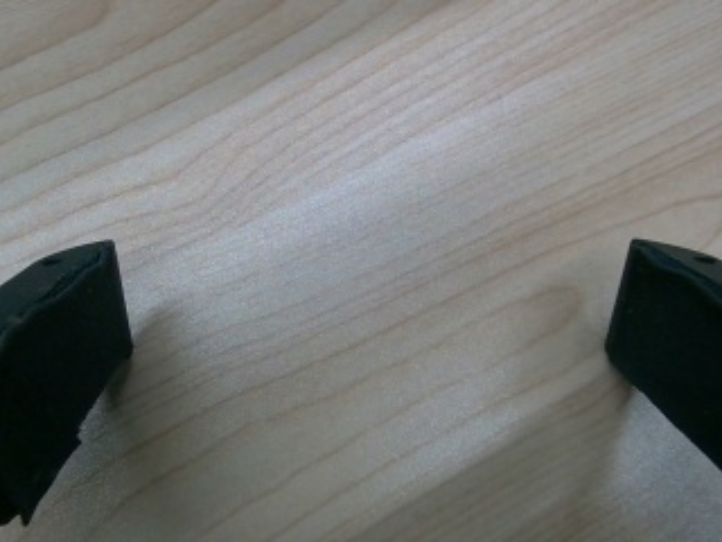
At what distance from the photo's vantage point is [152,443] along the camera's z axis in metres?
0.088

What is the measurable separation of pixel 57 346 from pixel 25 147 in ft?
0.230

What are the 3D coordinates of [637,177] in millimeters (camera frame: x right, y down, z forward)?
(65, -22, 118)

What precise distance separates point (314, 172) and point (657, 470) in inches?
3.56

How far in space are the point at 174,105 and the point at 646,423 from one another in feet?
0.403

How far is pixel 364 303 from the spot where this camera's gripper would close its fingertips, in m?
0.012

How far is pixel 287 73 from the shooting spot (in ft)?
0.399

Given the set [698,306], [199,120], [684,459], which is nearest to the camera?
[698,306]

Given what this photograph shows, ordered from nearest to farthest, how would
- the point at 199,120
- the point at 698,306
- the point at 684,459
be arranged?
the point at 698,306 < the point at 684,459 < the point at 199,120

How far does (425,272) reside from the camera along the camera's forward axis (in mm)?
105

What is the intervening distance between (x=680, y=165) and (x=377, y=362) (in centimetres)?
8.7

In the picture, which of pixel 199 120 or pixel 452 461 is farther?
pixel 199 120

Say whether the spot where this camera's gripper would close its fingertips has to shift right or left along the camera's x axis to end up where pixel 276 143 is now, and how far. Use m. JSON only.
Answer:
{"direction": "left", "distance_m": 0.024}

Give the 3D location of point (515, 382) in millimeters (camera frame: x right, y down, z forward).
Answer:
(30, 22, 98)

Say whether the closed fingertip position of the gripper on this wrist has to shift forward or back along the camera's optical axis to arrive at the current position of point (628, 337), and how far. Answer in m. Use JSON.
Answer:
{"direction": "back", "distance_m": 0.027}

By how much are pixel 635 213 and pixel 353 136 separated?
2.63 inches

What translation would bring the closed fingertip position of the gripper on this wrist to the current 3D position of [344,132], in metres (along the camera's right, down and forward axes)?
(-0.008, -0.035, 0.005)

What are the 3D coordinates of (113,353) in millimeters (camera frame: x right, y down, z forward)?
(-41, 13, 78)

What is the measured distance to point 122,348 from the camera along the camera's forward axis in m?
0.089

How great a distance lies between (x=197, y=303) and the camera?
0.324 feet

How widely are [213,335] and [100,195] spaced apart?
0.042 meters

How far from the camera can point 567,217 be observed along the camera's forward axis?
0.112 metres

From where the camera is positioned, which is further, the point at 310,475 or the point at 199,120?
the point at 199,120

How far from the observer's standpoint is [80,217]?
10.4 centimetres

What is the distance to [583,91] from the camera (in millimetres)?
126

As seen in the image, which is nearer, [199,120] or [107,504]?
[107,504]

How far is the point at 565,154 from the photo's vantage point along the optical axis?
0.389 ft
